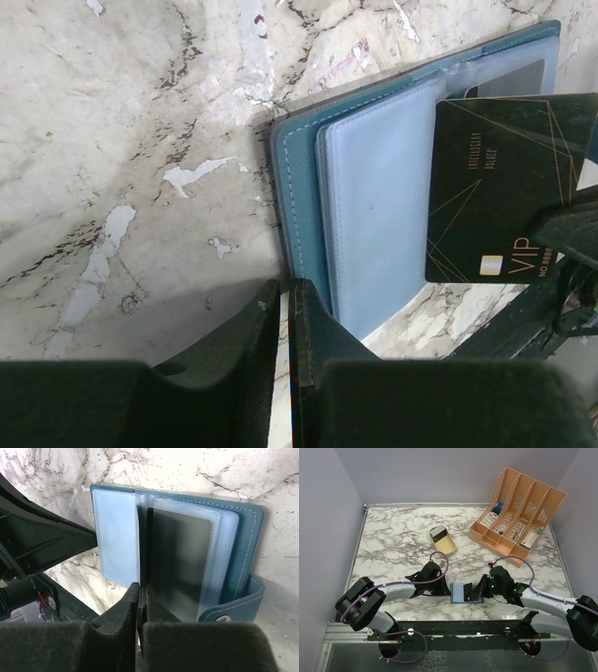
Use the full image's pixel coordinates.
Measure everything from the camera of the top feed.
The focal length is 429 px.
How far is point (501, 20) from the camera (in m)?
0.171
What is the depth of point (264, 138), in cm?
12.6
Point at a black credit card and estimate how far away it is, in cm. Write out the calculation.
Location: (500, 190)
Edges: (430, 182), (573, 192)
Size in pixels = sqrt((573 - 430)**2 + (192 - 182)**2) = 143 px
Real size ~ 5.3 cm
Distance = focal length * real size / size in pixels = 429 * 5.3 / 143 = 15.9 cm
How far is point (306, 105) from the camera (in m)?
0.130
